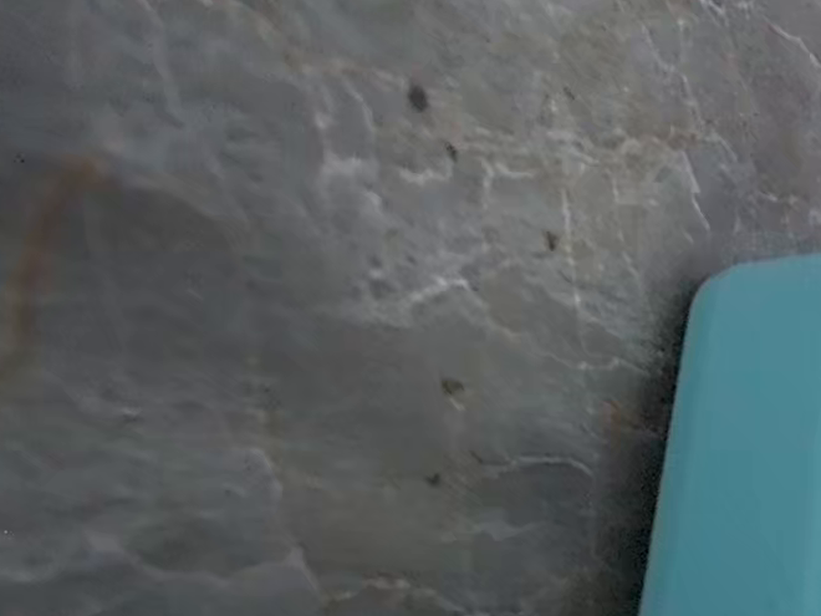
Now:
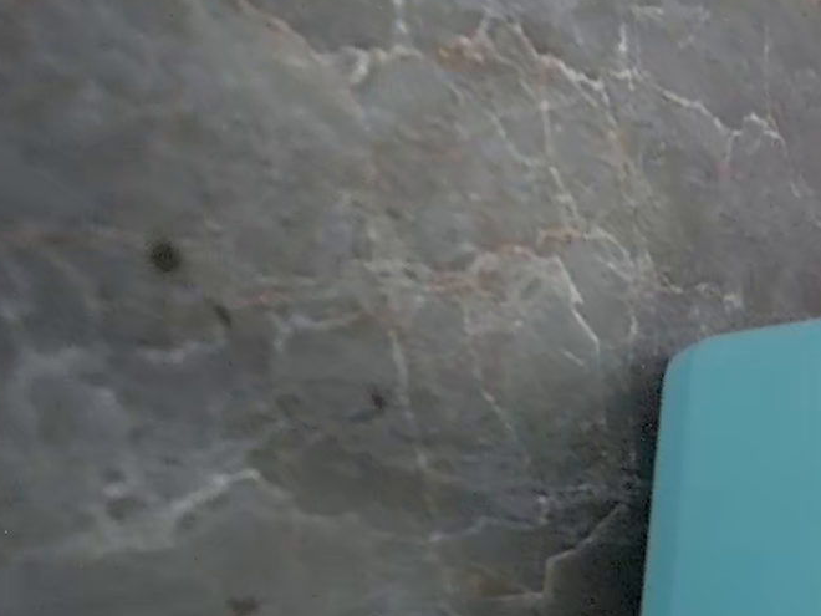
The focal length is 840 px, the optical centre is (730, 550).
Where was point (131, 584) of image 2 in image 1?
[381, 348]
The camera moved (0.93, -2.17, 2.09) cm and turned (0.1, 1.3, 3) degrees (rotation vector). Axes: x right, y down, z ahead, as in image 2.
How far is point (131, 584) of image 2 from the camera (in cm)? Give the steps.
In image 1: (381, 348)
Lens distortion: small, but non-square pixels can throw off triangulation
Estimated depth ~ 7.2 cm
